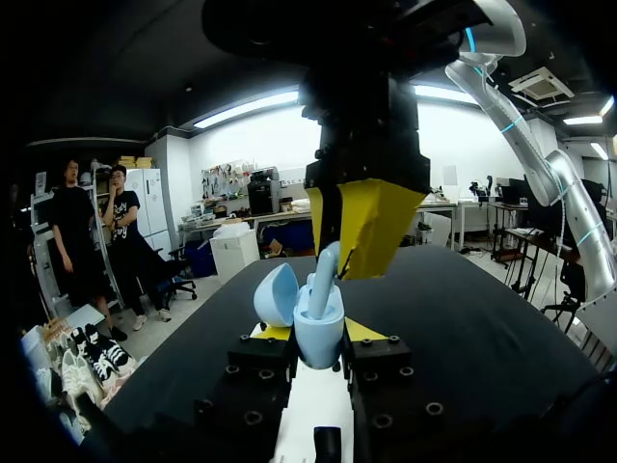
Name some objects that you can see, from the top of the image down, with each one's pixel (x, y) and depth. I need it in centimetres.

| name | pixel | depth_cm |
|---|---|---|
| black 3D printer | [264, 185] | 260.3 |
| white cabinet | [153, 204] | 240.8 |
| white cabinet | [230, 255] | 213.0 |
| blue plastic bin | [201, 261] | 263.7 |
| black office chair | [176, 280] | 217.9 |
| white sneaker | [164, 314] | 155.1 |

